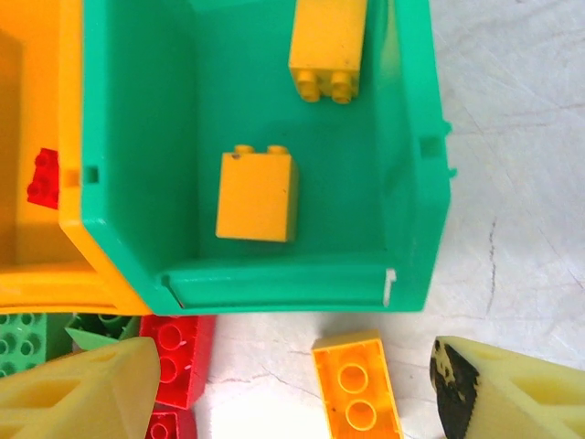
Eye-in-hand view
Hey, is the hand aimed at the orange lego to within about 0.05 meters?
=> Nope.
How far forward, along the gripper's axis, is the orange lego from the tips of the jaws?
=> 0.042 meters.
